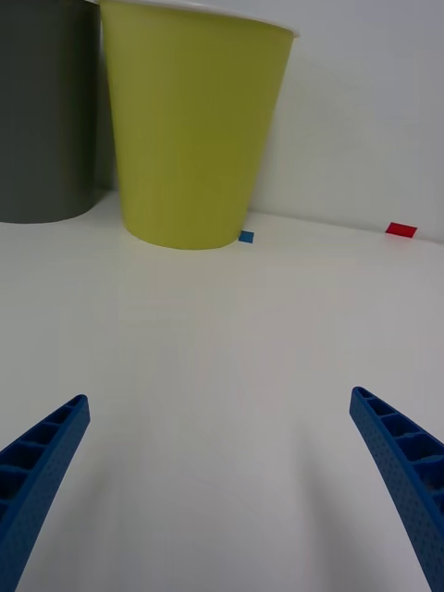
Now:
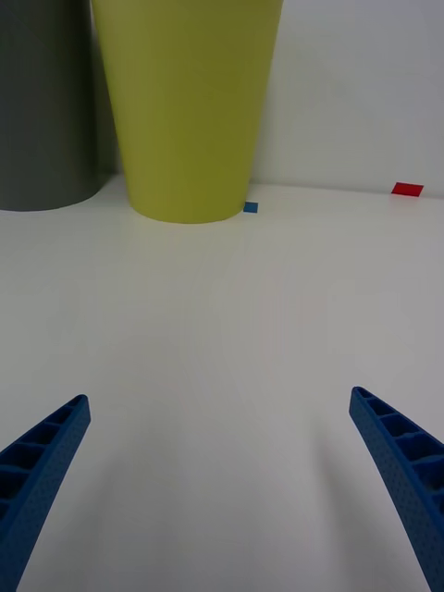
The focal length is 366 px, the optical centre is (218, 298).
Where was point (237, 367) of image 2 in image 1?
[224, 409]
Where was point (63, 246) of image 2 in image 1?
[50, 263]
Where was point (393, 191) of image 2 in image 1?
[387, 231]
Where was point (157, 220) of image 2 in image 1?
[151, 242]
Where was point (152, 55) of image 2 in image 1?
[159, 78]
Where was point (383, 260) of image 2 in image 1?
[378, 300]
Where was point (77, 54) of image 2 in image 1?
[83, 71]
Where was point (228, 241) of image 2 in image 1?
[222, 270]
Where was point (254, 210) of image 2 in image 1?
[250, 240]
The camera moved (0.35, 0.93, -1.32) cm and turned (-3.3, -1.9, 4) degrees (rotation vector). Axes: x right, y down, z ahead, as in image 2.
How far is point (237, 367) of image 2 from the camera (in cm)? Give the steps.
Match in image 1: (224, 409)
Lens distortion: small
Without the rotation = (224, 409) rotated by (3.3, 1.9, -4) degrees = (243, 385)
Parallax in y = 385 - 367 = 18 px
Pixels from centre = 385 - 298 = 87 px
Depth = (focal length * move down - pixels from centre * move ahead) / parallax = (366 * 0.93 - 87 * (-1.32)) / 18 = (340.38 - (-114.84)) / 18 = 455.22 / 18 = 25.3 cm
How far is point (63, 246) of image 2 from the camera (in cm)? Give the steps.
Match in image 1: (50, 263)
Lens distortion: small
Without the rotation = (50, 263) rotated by (3.3, 1.9, -4) degrees = (61, 254)
Parallax in y = 254 - 246 = 8 px, too small to triangulate
Depth by eye: about 37.7 cm
